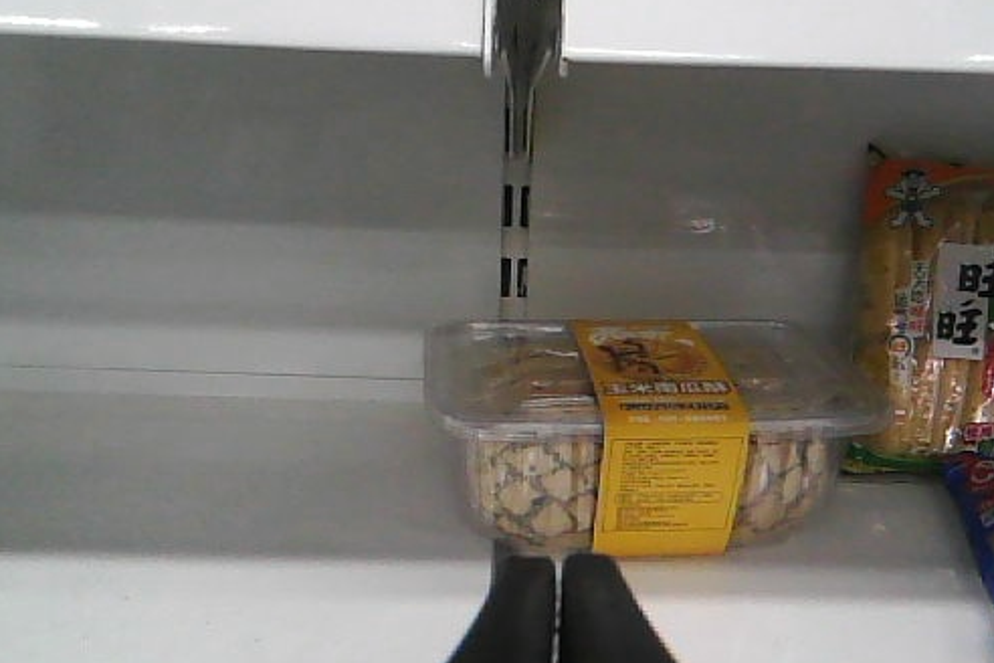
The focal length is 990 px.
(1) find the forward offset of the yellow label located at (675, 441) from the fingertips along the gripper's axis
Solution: 33.7 cm ahead.
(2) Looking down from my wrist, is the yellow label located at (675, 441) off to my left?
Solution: no
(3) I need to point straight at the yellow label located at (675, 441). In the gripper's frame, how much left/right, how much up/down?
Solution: Move the gripper 6.0 cm to the right and 13.3 cm down.
